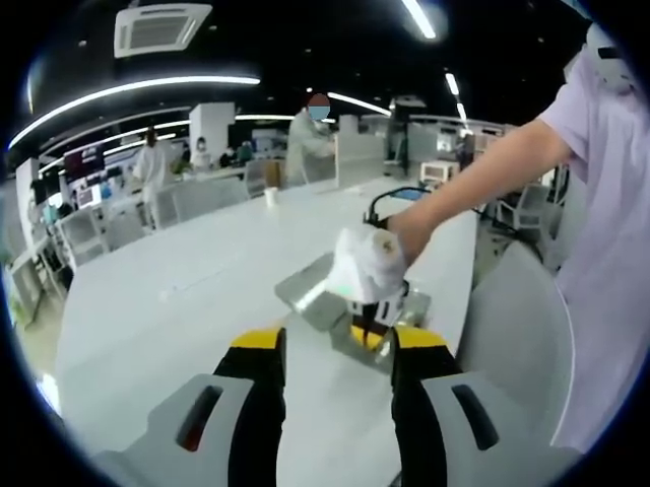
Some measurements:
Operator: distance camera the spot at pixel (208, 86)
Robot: The camera is 323.0 cm from the spot at pixel (208, 86).
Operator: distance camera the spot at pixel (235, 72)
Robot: The camera is 297.8 cm from the spot at pixel (235, 72).
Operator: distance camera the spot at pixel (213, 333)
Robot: The camera is 33.1 cm from the spot at pixel (213, 333).
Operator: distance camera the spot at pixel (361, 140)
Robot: The camera is 142.5 cm from the spot at pixel (361, 140).
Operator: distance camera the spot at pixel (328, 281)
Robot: The camera is 21.3 cm from the spot at pixel (328, 281).
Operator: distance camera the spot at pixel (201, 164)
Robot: The camera is 295.7 cm from the spot at pixel (201, 164).
